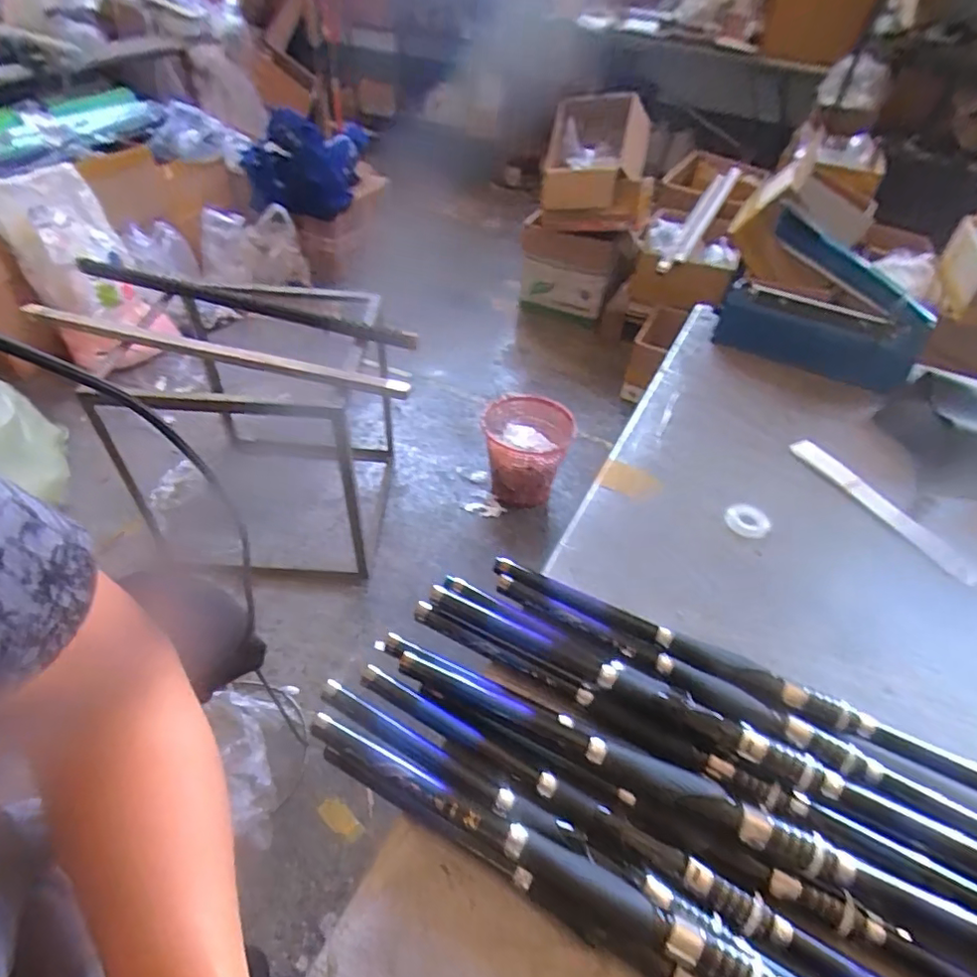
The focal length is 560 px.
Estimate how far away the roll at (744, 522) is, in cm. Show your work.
Edges: (724, 521), (770, 522)
Physical size ≈ 5.5 cm
Size in pixels = sqrt((770 - 724)^2 + (522 - 521)^2) = 46 px
Depth = focal length * physical size / size in pixels = 560 * 5.5 / 46 = 67.0 cm
